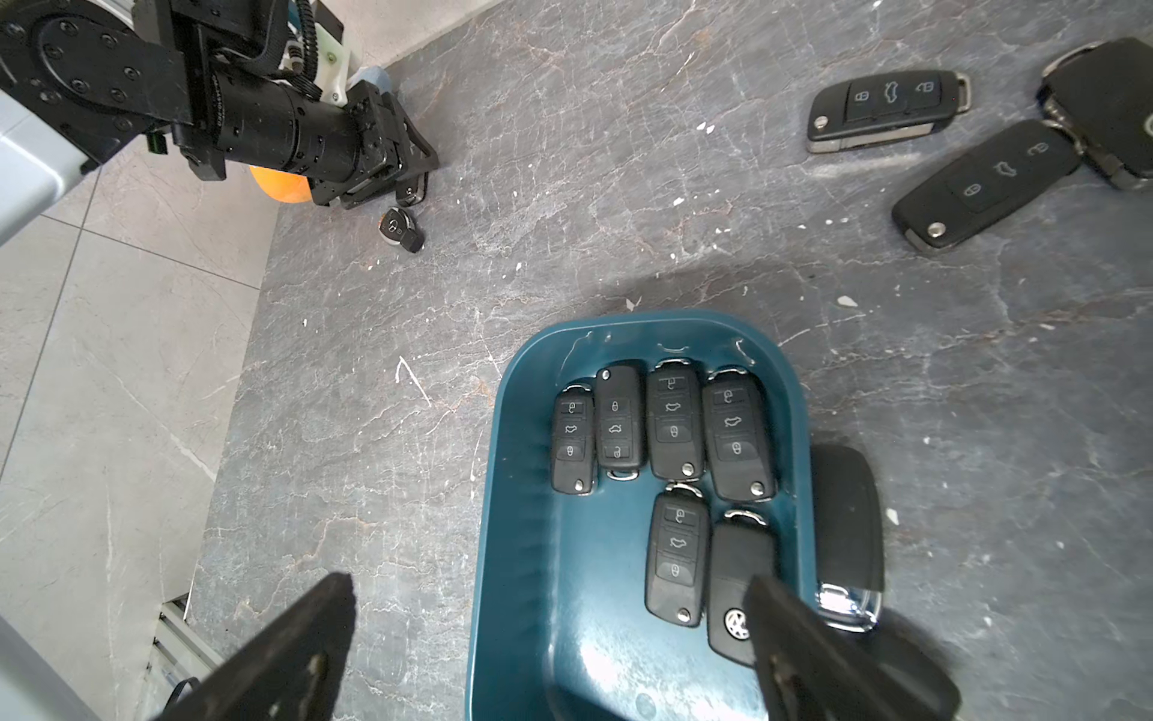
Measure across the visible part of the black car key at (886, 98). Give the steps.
Real size ≈ 3.5 cm
Opposite edges: (882, 74), (893, 140)
Apparent size = √((893 - 882)² + (140 - 74)²) = 67 px
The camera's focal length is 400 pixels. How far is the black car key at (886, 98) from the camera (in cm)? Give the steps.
Distance = focal length · real size / apparent size = 400 · 3.5 / 67 = 20.9 cm
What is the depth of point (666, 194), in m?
0.292
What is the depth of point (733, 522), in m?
0.217
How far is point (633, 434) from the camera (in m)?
0.252
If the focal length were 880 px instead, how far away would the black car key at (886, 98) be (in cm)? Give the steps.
Distance = focal length · real size / apparent size = 880 · 3.5 / 67 = 46.0 cm
